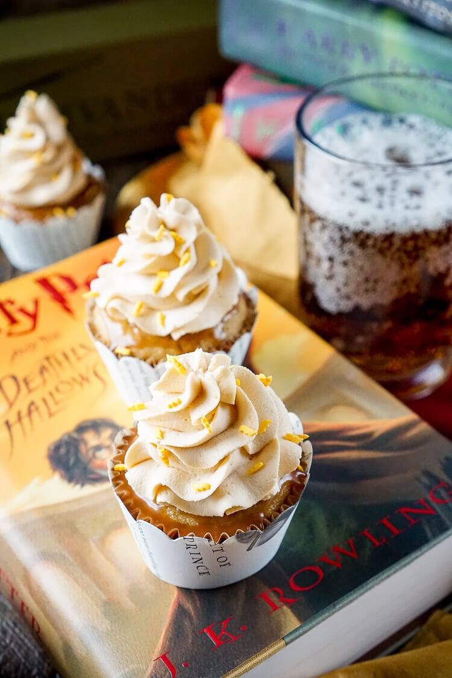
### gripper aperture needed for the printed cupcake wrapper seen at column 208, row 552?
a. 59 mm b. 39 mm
a.

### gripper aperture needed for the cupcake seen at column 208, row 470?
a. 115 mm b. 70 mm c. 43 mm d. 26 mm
b.

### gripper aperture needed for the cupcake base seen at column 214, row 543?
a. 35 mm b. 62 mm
b.

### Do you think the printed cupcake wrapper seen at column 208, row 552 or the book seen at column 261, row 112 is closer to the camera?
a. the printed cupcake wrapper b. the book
a.

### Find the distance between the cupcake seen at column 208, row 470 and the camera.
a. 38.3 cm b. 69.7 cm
a.

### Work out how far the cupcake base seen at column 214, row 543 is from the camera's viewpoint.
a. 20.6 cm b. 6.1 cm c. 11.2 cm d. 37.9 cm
d.

